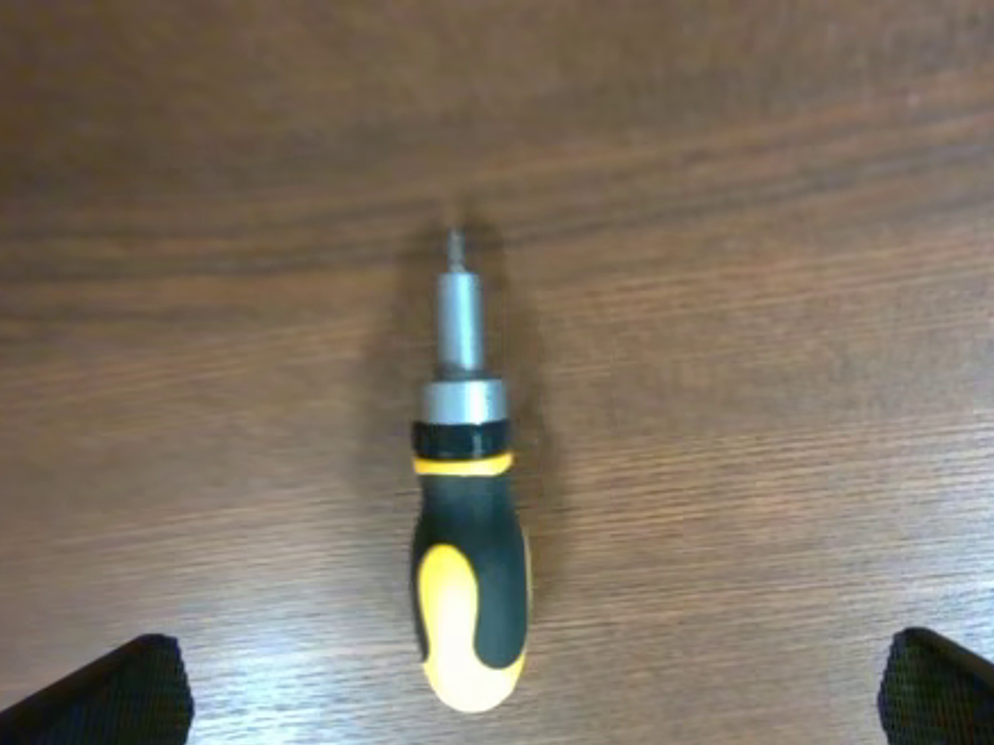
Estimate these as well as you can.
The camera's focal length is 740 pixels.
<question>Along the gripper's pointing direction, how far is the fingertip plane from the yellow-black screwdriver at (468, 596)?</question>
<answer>I'd say 66 mm.</answer>
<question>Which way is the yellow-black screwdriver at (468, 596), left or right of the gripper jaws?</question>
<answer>Confirmed: left.</answer>
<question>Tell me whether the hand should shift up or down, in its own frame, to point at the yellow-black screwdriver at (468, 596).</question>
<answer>It's down.</answer>
